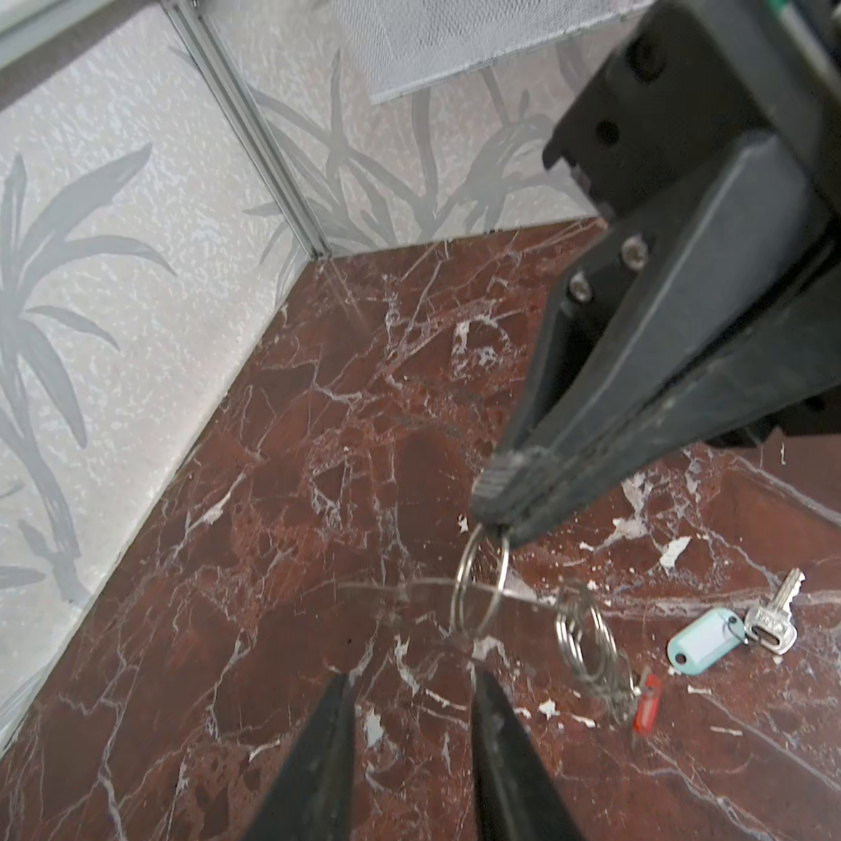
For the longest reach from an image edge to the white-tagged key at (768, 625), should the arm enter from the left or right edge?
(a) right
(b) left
(b) left
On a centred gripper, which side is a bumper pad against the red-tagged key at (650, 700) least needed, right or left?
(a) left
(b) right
(a) left
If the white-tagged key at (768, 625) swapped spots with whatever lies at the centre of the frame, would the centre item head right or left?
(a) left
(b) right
(b) right
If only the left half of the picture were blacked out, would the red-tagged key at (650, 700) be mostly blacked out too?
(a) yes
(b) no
(b) no
